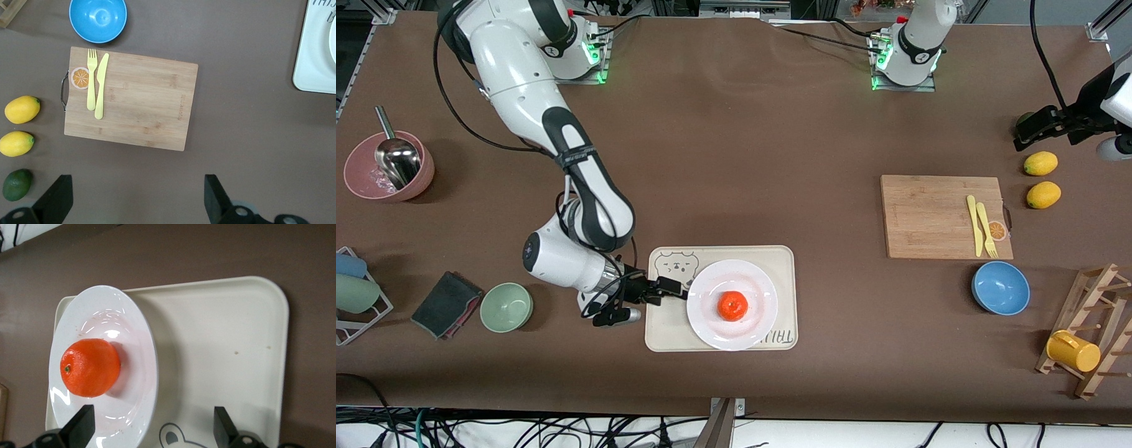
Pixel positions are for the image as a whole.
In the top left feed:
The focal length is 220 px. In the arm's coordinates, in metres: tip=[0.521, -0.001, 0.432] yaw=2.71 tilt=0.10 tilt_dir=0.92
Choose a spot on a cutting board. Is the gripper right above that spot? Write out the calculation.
Cutting board: pixel (134, 99)
Where the gripper would land: (152, 88)
Gap right in the picture ≈ -0.048 m
Gap up in the picture ≈ -0.025 m
Picture right, in the arm's axes = (cos(yaw), sin(yaw)) = (cos(2.71), sin(2.71)) = (-0.908, 0.418)
Picture up, in the arm's axes = (-sin(yaw), cos(yaw)) = (-0.418, -0.908)
Move = gap right * picture right + gap up * picture up = -0.048 * (-0.908, 0.418) + (-0.025) * (-0.418, -0.908) = (0.054, 0.003) m
Target = tip + move = (0.521, -0.001) + (0.054, 0.003) = (0.575, 0.002) m
Distance to move = sqrt(0.054^2 + 0.003^2) = 0.054 m
Lined up (within 0.02 m)? 0.054 >= 0.02, so no
